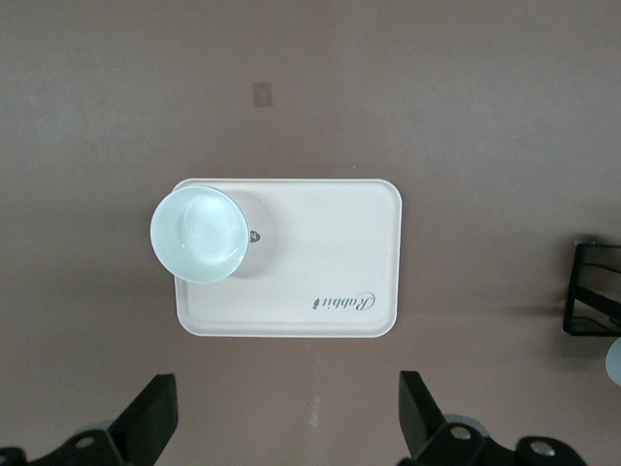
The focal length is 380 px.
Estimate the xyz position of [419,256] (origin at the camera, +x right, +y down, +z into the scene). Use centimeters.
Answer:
(14.6, 2.7, 51.7)

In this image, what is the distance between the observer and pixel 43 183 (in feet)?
1.650

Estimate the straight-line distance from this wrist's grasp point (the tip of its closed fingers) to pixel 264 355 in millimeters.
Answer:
403

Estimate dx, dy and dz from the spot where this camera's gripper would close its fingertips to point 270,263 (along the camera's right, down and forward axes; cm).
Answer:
(-4.9, -2.6, 35.5)

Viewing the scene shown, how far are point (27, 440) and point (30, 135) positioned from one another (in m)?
0.461

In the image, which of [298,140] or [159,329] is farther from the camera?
[159,329]

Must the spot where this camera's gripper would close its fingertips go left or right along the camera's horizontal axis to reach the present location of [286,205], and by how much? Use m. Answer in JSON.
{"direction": "left", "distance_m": 0.025}

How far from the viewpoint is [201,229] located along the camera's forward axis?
0.498m

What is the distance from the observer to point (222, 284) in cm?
52.6

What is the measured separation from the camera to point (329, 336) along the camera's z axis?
0.538 m

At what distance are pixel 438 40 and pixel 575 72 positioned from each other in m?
0.179

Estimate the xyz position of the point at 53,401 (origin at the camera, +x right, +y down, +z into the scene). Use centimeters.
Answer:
(-39.4, 24.9, 56.5)

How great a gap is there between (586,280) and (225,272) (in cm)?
49.2

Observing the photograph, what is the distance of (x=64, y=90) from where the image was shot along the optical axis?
18.88 inches

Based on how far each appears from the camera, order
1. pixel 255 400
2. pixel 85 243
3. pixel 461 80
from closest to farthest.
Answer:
1. pixel 461 80
2. pixel 85 243
3. pixel 255 400

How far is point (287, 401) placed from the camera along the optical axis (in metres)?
0.561

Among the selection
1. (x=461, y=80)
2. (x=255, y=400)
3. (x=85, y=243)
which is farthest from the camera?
(x=255, y=400)

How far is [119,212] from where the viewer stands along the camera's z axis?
50.9cm

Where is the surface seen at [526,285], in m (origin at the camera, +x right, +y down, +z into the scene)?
(0.298, 0.068, 0.523)

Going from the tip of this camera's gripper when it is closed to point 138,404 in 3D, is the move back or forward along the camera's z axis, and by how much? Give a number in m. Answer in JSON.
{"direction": "back", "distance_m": 0.040}

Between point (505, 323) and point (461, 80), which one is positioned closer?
point (461, 80)

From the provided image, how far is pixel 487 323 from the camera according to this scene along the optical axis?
534 millimetres

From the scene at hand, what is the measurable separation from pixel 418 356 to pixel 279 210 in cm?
29.1

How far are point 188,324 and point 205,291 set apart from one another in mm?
56

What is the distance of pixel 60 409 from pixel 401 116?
654 millimetres

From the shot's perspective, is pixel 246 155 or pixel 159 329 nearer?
pixel 246 155

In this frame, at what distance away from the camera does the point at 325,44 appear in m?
0.465
